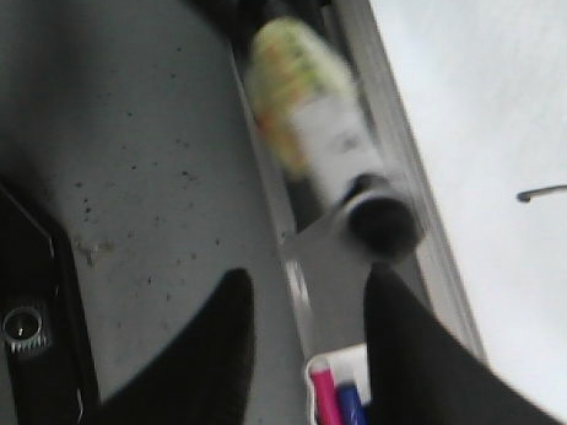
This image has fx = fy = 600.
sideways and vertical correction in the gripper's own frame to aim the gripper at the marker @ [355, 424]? Right 3.3 centimeters / down 24.0 centimeters
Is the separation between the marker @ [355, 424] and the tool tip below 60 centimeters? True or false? True
